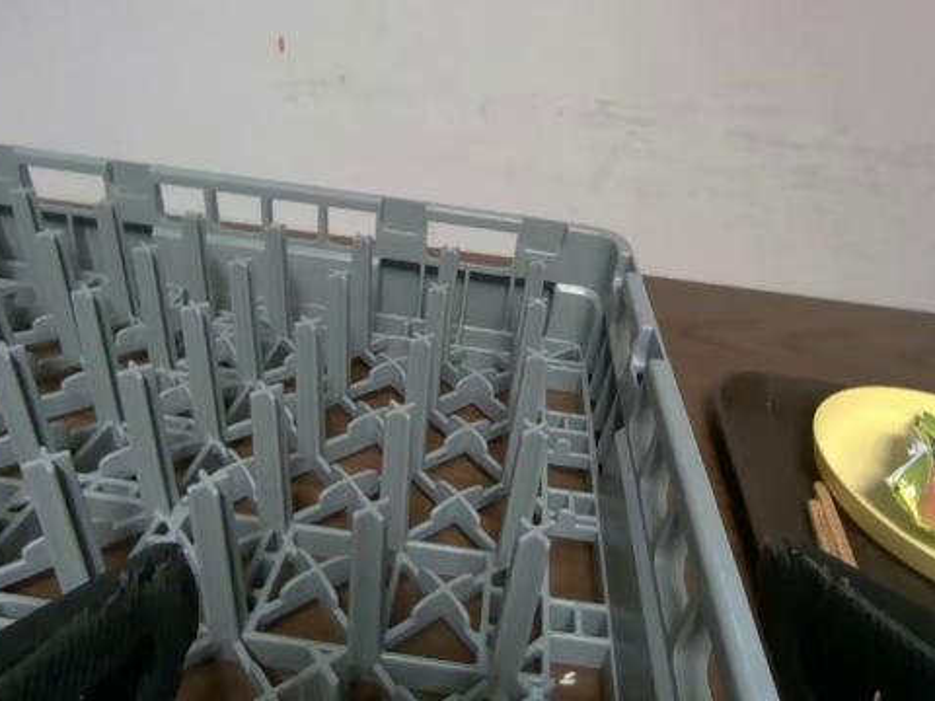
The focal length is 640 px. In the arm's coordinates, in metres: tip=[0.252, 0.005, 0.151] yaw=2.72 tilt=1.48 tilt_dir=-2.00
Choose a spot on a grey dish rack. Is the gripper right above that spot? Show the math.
Grey dish rack: at (112, 353)
Where the gripper would land: below the image
Error right in the image ≈ -0.171 m
Error up in the image ≈ 0.208 m
Image right, in the arm's axes = (cos(yaw), sin(yaw)) = (cos(2.72), sin(2.72)) = (-0.912, 0.409)
Image up, in the arm's axes = (-sin(yaw), cos(yaw)) = (-0.409, -0.912)
Move = error right × image right + error up × image up = -0.171 × (-0.912, 0.409) + 0.208 × (-0.409, -0.912) = (0.071, -0.260) m
Goal = tip + move = (0.252, 0.005) + (0.071, -0.260) = (0.323, -0.255) m
Distance to move = √(0.071² + (-0.260)²) = 0.270 m
Lined up (within 0.02 m)? 0.270 ≥ 0.02, so no
